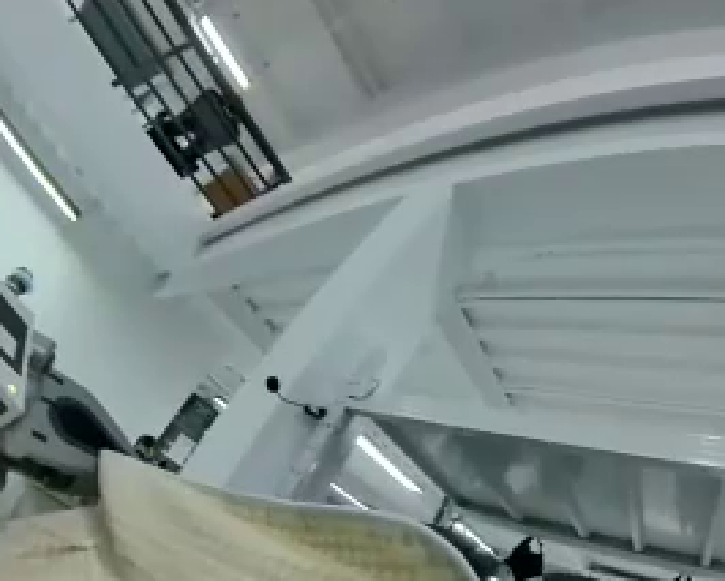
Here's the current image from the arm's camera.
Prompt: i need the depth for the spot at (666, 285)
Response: Approximately 134.1 centimeters.

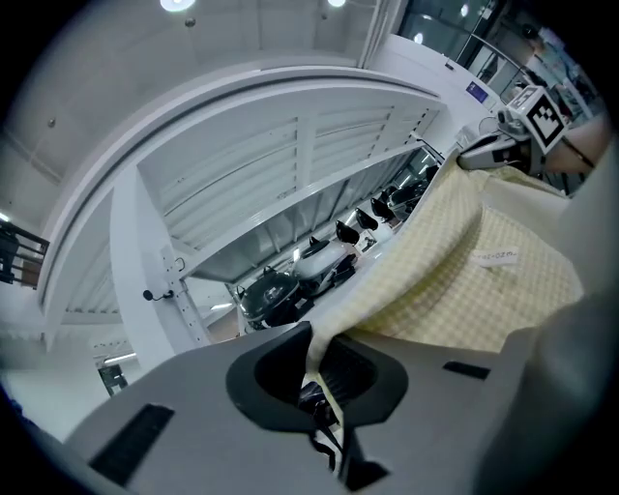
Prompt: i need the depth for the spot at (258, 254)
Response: Approximately 91.3 centimeters.

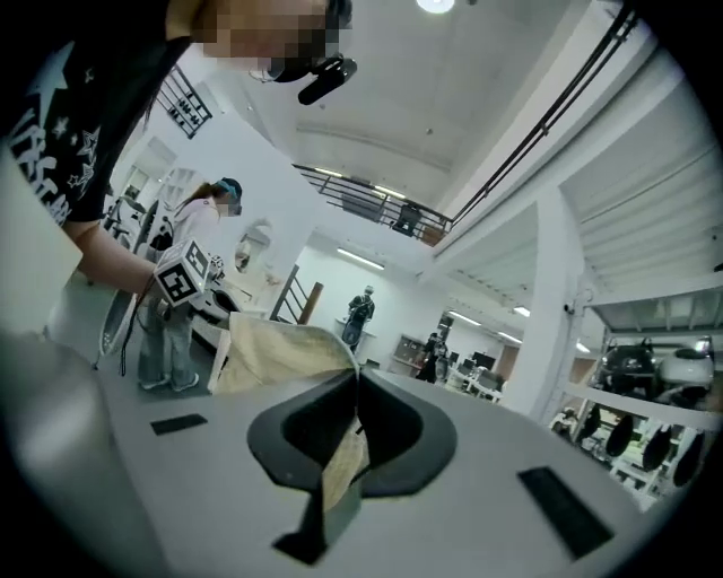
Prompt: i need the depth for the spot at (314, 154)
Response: Approximately 542.0 centimeters.

